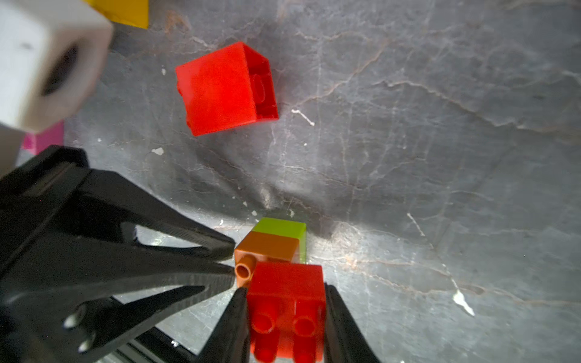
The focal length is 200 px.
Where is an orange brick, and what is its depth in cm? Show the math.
Location: (265, 247)
Opposite edges: (236, 264), (294, 238)
Size in the image = sqrt((294 - 236)^2 + (264 - 238)^2) = 64 px
Real size: about 3.4 cm
Depth = focal length * real size / size in the image = 200 * 3.4 / 64 = 10.6 cm
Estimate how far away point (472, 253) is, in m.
0.108
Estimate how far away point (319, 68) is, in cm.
10.8
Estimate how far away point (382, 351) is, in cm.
14.1
